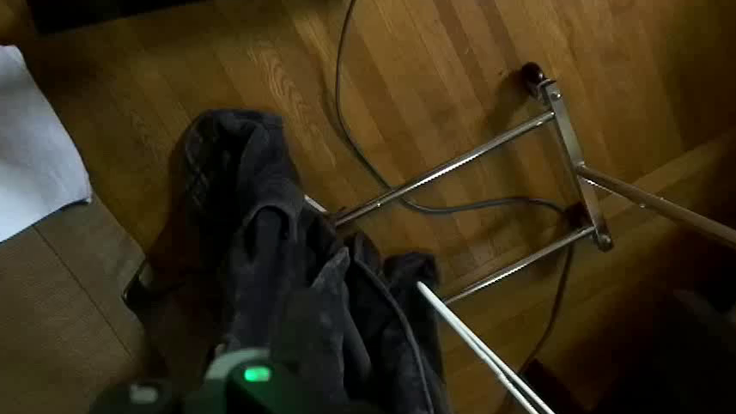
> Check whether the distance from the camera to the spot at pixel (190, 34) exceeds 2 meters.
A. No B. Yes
A
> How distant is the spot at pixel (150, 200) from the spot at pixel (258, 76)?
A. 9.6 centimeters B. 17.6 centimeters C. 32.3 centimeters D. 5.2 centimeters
C
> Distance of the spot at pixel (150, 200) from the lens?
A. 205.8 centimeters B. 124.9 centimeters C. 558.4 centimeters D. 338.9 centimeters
B
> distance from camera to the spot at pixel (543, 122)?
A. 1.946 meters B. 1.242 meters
B
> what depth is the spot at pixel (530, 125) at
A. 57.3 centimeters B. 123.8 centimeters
B
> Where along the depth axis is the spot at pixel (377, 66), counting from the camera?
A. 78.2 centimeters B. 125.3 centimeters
B
